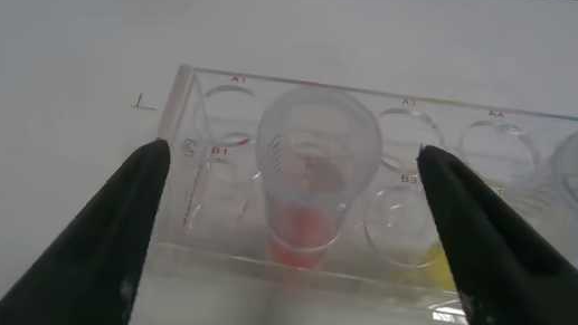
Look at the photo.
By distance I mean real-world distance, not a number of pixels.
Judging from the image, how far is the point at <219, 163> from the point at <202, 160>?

0.01 m

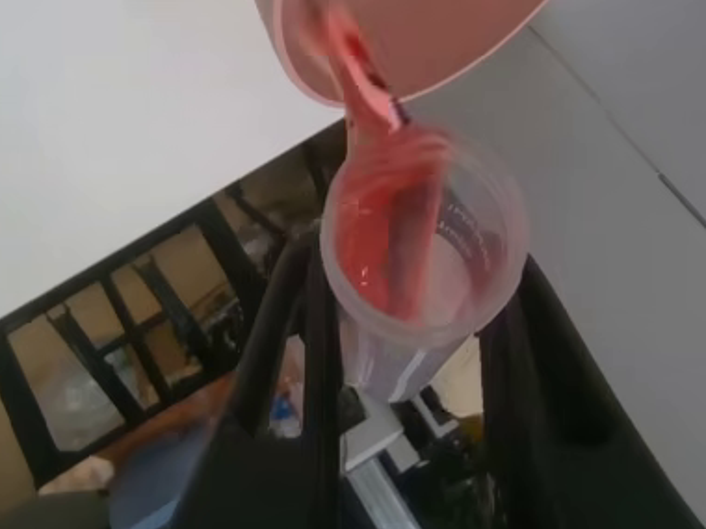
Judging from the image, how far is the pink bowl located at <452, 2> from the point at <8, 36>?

0.18 m

